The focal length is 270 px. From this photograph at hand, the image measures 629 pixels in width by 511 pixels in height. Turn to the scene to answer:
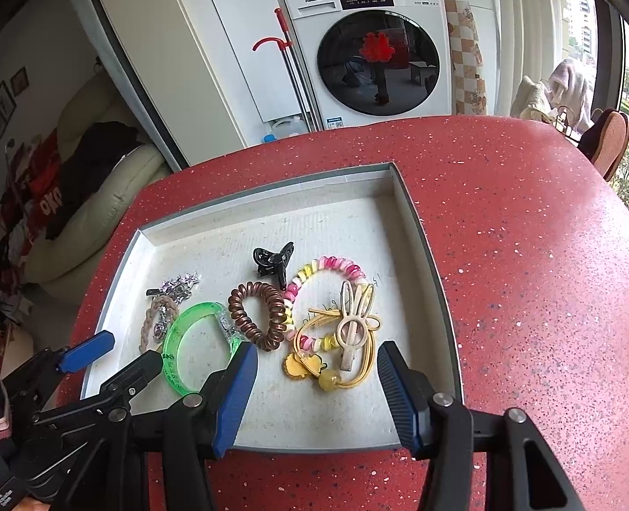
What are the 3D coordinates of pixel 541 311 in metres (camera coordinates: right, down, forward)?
(0.165, 0.036, 0.140)

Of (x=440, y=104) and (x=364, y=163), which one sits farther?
(x=440, y=104)

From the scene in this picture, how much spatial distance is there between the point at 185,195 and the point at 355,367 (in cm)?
33.9

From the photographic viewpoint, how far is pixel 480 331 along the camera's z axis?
5.83 inches

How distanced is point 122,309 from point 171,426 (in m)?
0.236

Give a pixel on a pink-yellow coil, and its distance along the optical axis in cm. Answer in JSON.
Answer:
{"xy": [323, 266], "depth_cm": 20.0}

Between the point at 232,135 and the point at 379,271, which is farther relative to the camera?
the point at 232,135

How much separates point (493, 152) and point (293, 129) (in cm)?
106.7

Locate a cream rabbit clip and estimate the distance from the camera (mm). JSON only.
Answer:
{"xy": [353, 327], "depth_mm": 157}

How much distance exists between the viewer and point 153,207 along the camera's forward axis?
14.84 inches

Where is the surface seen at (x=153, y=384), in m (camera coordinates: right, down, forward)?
(-0.137, 0.105, 0.178)

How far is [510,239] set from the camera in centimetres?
18.3

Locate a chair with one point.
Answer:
(608, 139)

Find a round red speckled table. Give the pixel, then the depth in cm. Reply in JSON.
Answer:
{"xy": [542, 244], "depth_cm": 17.1}

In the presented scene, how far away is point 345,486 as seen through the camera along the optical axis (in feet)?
0.365

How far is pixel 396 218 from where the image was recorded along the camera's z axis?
219mm

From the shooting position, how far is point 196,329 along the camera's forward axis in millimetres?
201

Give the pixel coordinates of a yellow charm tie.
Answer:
(306, 365)

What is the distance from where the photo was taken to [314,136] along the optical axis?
1.186 feet

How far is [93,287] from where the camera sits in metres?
0.302

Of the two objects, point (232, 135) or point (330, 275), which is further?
point (232, 135)

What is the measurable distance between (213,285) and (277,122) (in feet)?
3.734
